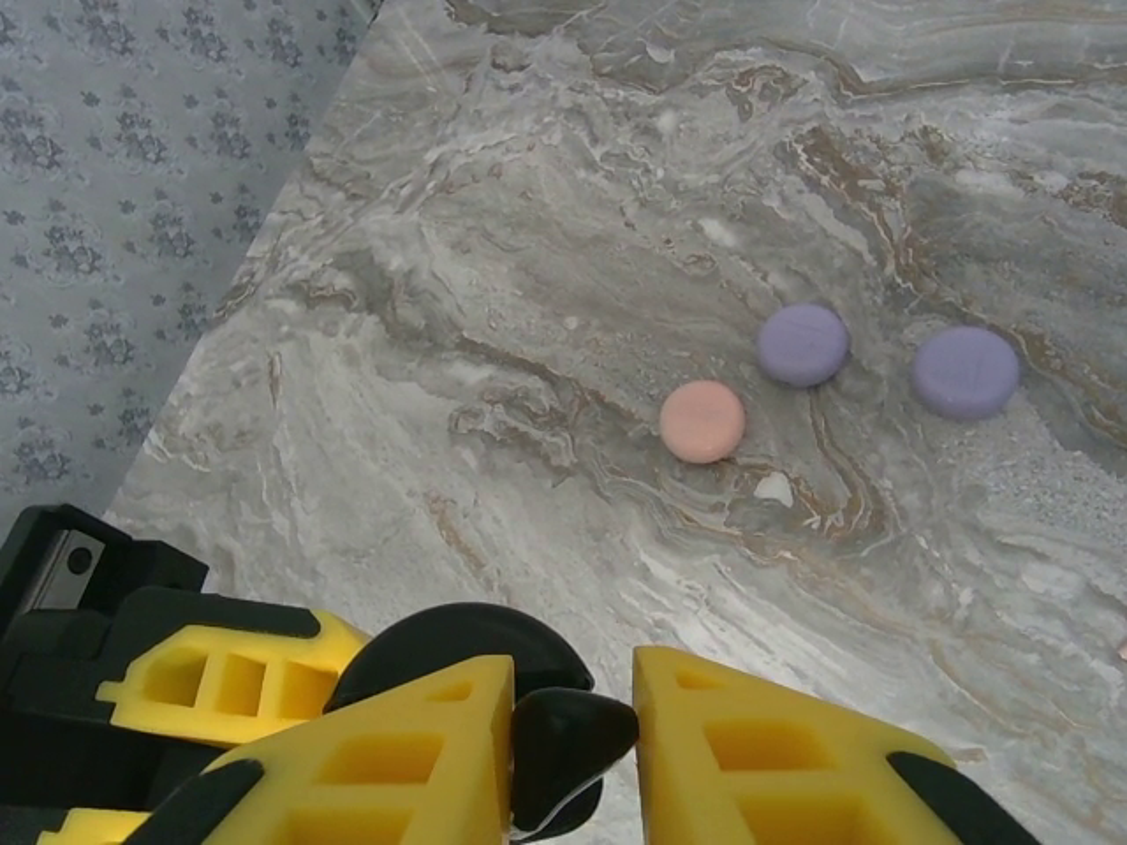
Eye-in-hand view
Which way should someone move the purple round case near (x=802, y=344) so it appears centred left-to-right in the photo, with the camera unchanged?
left

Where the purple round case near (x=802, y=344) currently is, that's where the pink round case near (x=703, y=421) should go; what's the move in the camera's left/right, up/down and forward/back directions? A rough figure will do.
right by 5 centimeters, up by 4 centimeters, back by 1 centimeter

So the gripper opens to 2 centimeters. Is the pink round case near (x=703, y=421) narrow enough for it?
no

